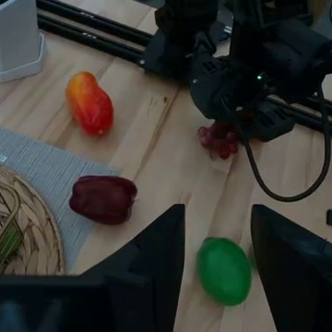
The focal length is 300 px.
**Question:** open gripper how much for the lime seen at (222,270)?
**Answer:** Roughly 7.0 centimeters

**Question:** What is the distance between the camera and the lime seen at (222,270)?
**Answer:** Roughly 36.9 centimeters

